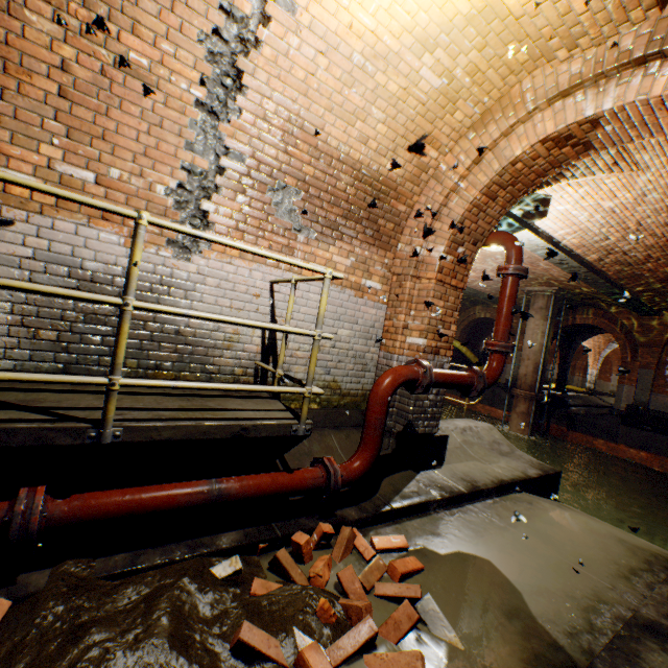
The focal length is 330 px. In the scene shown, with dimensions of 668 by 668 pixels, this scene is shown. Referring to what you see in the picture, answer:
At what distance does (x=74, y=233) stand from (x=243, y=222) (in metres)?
1.49

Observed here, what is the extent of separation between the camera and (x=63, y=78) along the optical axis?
103 inches

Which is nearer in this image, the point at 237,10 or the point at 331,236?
the point at 237,10

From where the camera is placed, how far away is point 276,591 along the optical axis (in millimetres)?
2074

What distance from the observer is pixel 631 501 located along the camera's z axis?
11.9 meters

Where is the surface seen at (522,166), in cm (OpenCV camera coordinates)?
(219, -195, 388)

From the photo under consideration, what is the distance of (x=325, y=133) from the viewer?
365cm

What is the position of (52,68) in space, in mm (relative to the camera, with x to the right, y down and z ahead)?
(-2153, -2033, 2557)

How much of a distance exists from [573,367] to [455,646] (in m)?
38.5

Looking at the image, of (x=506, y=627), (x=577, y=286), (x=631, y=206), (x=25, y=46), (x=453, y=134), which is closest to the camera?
(x=506, y=627)

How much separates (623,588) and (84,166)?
19.2ft

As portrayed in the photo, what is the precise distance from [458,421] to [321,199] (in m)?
4.81

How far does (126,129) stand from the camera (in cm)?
290

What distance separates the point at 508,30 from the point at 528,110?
749 millimetres

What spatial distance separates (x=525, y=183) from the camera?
4.12m

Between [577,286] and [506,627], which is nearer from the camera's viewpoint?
[506,627]

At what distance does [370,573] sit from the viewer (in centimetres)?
243

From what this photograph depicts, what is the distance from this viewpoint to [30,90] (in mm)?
2539

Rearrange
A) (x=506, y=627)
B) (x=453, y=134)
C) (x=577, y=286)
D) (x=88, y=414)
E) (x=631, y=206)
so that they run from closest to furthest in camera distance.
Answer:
(x=88, y=414)
(x=506, y=627)
(x=453, y=134)
(x=631, y=206)
(x=577, y=286)

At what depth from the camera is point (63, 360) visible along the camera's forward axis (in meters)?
2.90

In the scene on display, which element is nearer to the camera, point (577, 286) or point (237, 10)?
point (237, 10)

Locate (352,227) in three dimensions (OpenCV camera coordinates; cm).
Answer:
(24, -139, 435)

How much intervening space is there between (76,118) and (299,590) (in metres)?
3.87
